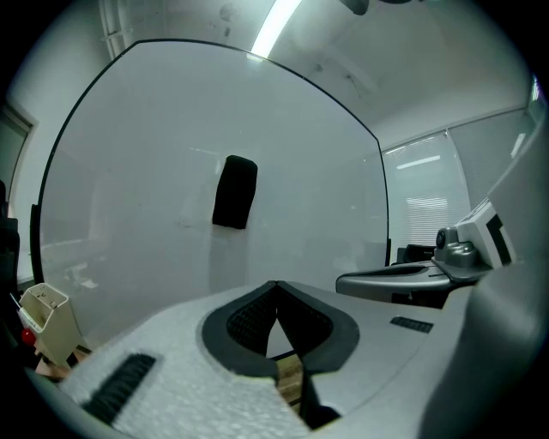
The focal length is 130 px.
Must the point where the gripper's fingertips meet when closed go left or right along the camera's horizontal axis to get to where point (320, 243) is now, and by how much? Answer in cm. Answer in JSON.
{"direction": "right", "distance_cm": 9.9}

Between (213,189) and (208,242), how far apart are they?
8.3 cm

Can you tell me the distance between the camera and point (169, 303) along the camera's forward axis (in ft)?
0.487

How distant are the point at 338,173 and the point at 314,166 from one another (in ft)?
0.326

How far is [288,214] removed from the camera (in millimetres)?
254

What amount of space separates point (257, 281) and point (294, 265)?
3.23 inches

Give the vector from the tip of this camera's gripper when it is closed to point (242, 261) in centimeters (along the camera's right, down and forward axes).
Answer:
(-6.2, 1.7, 9.8)

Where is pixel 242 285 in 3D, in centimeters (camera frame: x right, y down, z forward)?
(-5.6, 11.5, 20.4)

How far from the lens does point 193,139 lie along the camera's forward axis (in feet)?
0.587

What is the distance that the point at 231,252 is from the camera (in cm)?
20.1

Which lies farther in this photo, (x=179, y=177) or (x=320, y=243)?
(x=320, y=243)

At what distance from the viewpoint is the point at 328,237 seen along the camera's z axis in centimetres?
30.6

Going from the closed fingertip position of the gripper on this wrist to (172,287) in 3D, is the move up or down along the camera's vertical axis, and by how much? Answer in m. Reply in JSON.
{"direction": "down", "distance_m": 0.053}

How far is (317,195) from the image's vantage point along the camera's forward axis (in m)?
0.296

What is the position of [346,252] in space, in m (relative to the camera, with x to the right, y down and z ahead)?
(0.209, 0.097, 0.341)

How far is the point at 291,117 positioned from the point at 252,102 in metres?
0.104

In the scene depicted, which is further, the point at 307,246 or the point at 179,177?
the point at 307,246

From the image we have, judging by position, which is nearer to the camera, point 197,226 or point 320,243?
point 197,226

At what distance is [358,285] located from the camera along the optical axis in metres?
0.101

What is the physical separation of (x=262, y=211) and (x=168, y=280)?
0.633ft

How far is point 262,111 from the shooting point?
0.242 meters

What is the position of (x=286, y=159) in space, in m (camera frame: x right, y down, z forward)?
(0.024, -0.126, 0.261)

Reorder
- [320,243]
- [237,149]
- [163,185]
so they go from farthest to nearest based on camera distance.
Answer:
[320,243] → [237,149] → [163,185]

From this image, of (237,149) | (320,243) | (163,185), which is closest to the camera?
(163,185)

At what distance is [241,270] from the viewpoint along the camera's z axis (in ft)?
0.675

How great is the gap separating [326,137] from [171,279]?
49.5 cm

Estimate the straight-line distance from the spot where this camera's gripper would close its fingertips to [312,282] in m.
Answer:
0.205
